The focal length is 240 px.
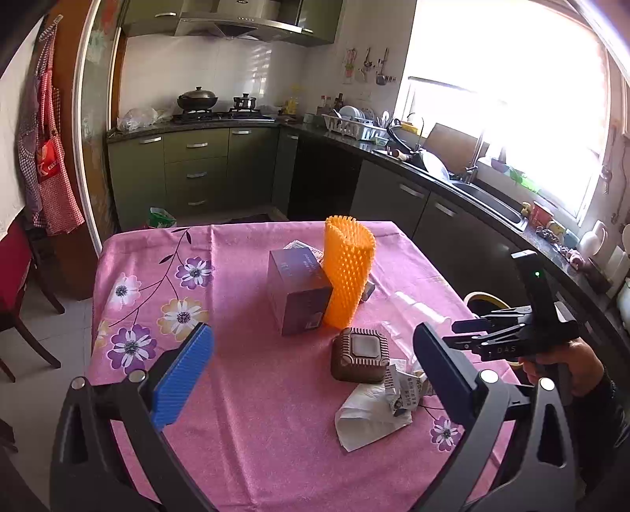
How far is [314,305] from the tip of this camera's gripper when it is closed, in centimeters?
14.1

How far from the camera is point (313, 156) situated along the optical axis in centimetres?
140.6

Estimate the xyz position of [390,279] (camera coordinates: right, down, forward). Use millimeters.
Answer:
(139, 37, 414)

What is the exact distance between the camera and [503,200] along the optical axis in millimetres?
981

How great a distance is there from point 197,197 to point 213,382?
1644 mm

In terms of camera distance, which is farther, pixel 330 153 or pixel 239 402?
pixel 330 153

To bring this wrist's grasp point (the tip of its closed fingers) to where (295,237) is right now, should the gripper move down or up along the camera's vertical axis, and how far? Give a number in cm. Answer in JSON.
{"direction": "up", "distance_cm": 7.4}

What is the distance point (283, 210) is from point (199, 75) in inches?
54.99

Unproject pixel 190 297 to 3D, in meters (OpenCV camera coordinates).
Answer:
(-0.169, 0.054, 0.304)

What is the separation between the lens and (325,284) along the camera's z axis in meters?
0.261

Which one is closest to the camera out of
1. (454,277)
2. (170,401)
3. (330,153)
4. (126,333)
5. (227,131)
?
(170,401)

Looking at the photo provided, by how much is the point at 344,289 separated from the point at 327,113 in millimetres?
1732

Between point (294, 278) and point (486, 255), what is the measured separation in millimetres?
800

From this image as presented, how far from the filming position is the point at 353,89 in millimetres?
1599

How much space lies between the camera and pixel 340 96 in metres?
1.625

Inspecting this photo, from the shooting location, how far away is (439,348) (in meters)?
0.083

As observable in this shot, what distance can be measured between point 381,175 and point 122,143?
1529 mm

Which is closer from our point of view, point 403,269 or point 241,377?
point 241,377

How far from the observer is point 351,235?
0.236 m

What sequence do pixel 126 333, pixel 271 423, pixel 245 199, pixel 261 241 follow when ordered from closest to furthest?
pixel 271 423, pixel 126 333, pixel 261 241, pixel 245 199

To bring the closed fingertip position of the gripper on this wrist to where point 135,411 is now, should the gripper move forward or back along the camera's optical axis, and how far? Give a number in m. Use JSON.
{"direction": "back", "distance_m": 0.084}

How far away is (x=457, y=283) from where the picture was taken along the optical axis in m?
0.844

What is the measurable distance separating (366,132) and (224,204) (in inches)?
45.42

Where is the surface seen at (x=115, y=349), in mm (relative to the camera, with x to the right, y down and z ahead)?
(-240, 110, 207)

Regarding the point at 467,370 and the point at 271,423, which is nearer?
the point at 467,370

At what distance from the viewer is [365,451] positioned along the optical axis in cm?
18.0

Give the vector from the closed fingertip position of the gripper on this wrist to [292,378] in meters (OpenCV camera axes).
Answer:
(-0.021, 0.096, 0.112)
